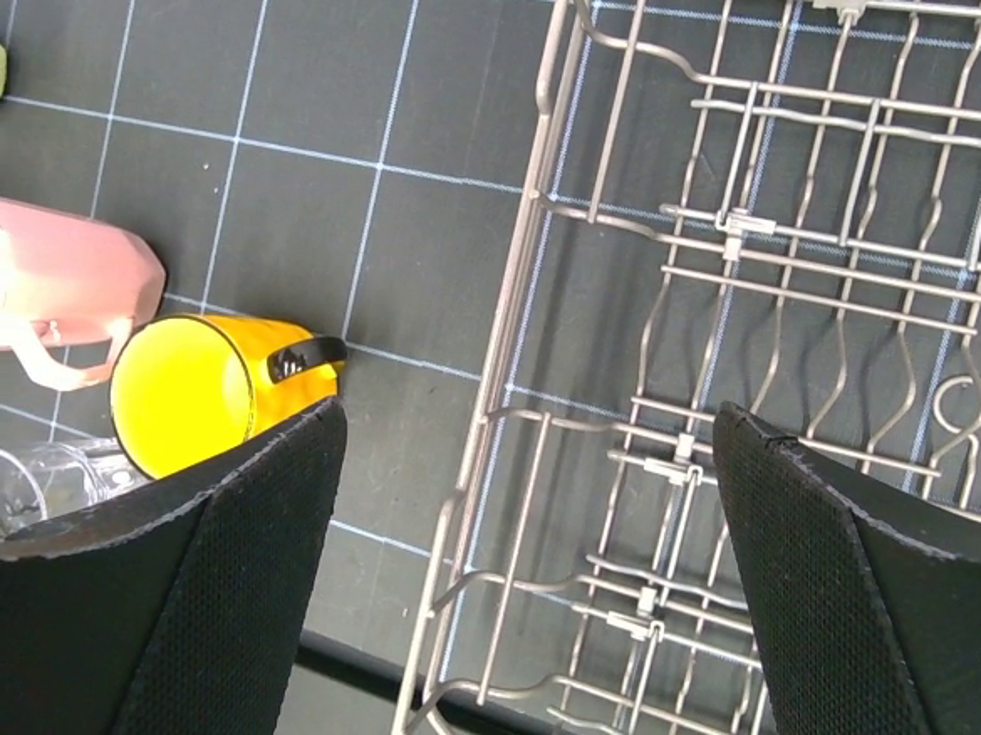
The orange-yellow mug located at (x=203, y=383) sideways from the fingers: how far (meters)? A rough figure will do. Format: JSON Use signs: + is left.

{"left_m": 0.17}

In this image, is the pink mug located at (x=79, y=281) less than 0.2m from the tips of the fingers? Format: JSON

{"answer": false}

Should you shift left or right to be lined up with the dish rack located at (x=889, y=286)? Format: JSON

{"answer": "right"}

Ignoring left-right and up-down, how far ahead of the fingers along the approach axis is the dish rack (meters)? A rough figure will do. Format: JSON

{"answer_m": 0.14}

